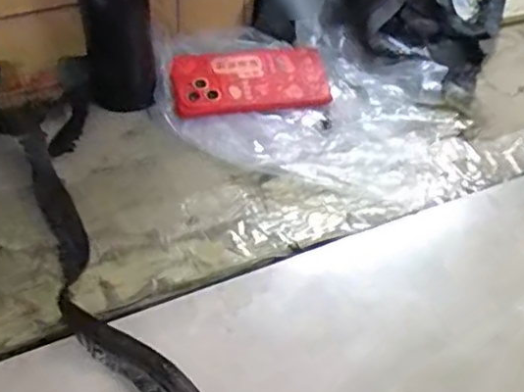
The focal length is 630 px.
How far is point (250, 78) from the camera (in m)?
0.661
